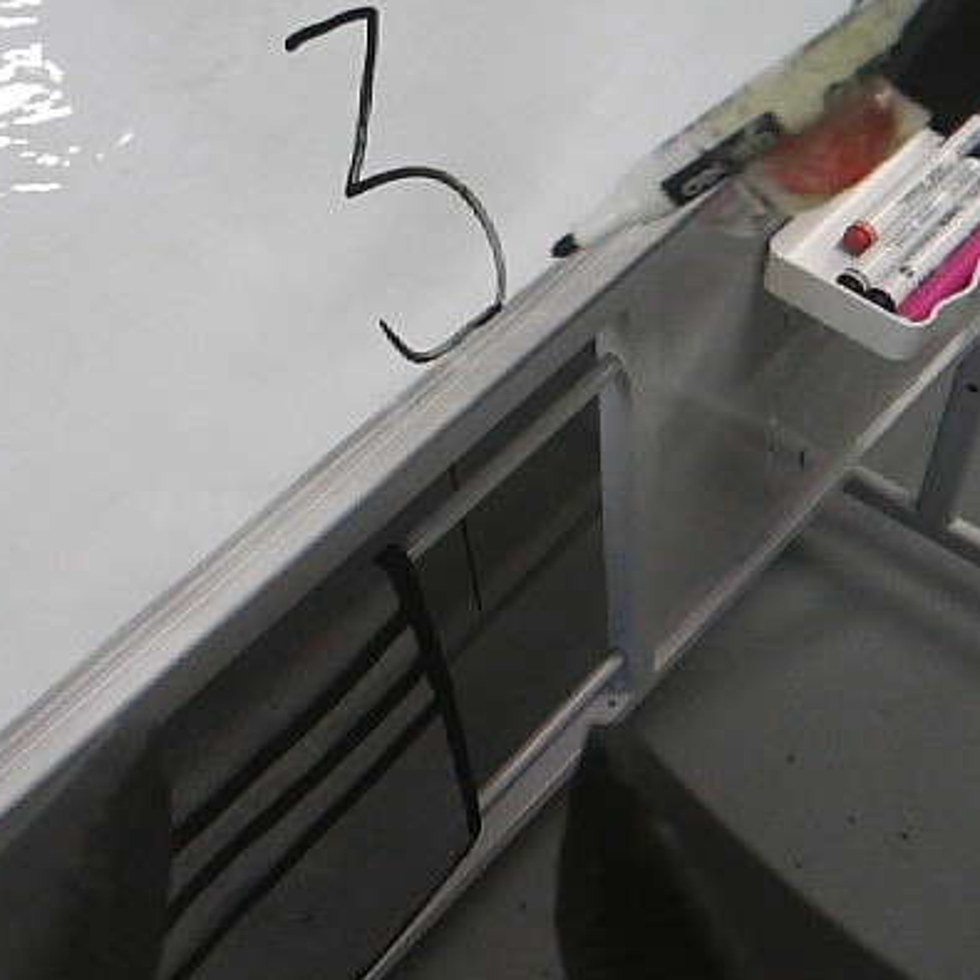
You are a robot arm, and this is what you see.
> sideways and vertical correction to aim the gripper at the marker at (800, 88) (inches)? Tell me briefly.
That's 3.5 inches to the right and 2.2 inches up.
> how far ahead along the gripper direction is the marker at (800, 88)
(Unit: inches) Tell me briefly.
Approx. 6.3 inches.
